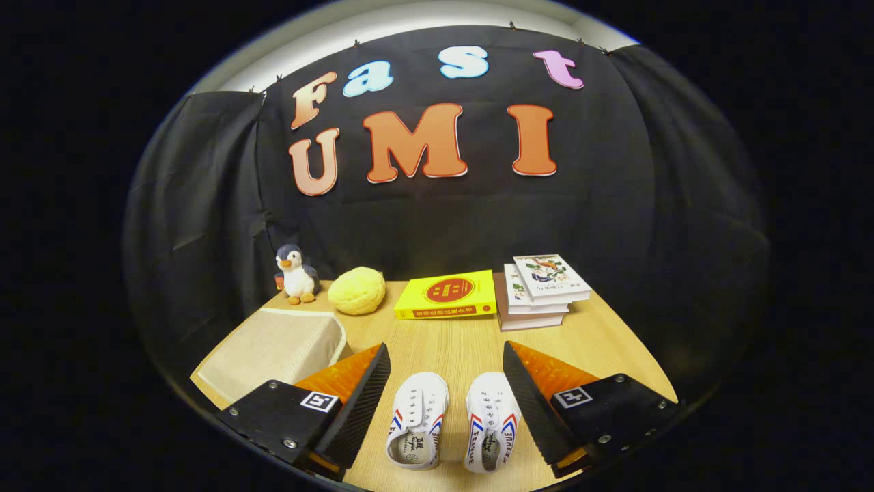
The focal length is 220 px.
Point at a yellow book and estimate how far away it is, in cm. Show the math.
Location: (447, 295)
Opposite edges: (398, 300), (494, 291)
Span in pixels = √((494 − 398)² + (300 − 291)²) = 96 px
Real span ≈ 26.2 cm
Depth = focal length × real span / span in pixels = 220 × 26.2 / 96 = 60.0 cm
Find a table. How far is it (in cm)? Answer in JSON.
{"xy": [450, 348], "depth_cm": 45.2}
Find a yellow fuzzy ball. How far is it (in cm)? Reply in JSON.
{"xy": [356, 290], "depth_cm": 56.5}
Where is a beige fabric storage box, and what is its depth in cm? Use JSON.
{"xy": [276, 355], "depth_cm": 21.8}
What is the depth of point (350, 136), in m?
0.706
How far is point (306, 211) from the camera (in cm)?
85.5
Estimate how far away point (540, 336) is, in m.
0.453
